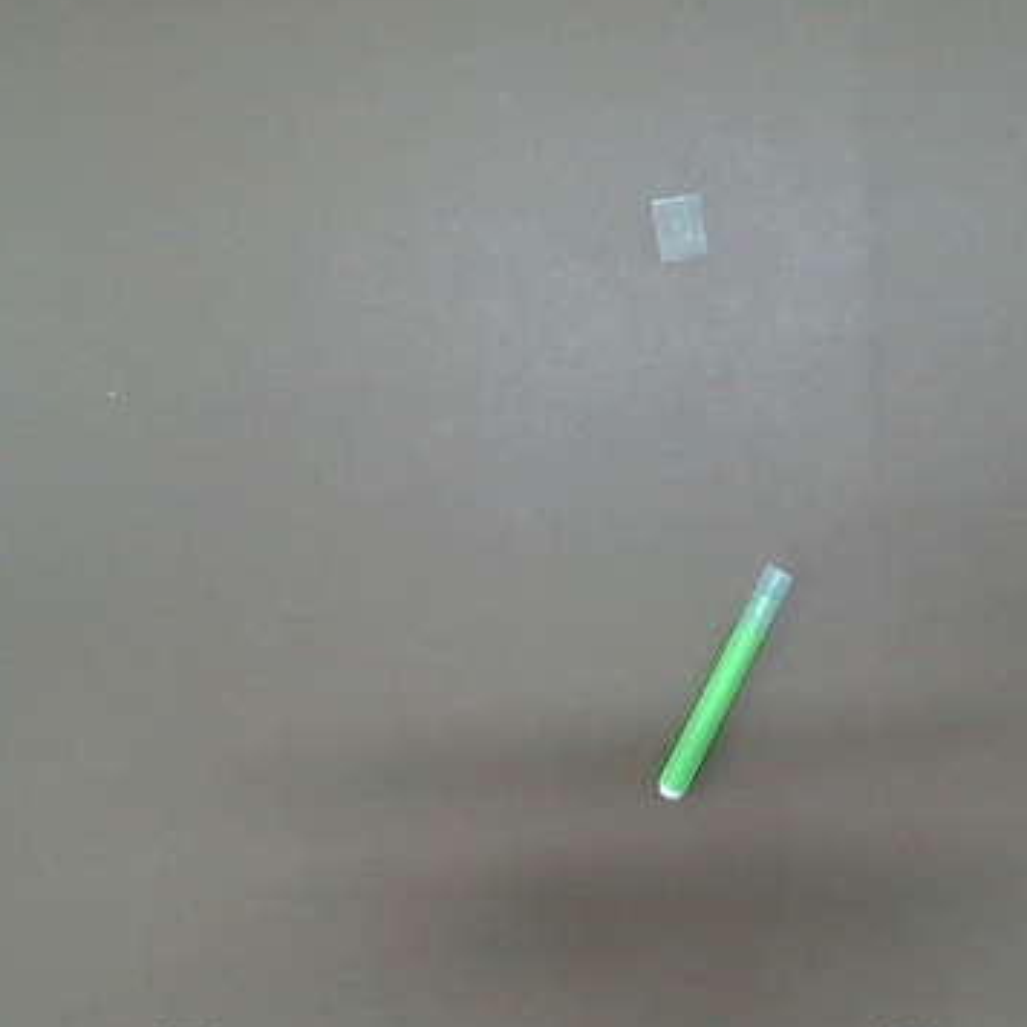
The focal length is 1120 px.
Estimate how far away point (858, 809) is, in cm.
58.5
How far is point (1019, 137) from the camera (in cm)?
53.3
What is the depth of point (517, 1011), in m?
0.610
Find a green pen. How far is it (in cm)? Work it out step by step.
Pixel: (725, 679)
Edges: (667, 797), (780, 570)
Span in the image = √((780 − 667)² + (797 − 570)²) = 254 px
Actual span ≈ 13.1 cm
Depth = focal length × actual span ÷ span in the image = 1120 × 13.1 ÷ 254 = 57.8 cm
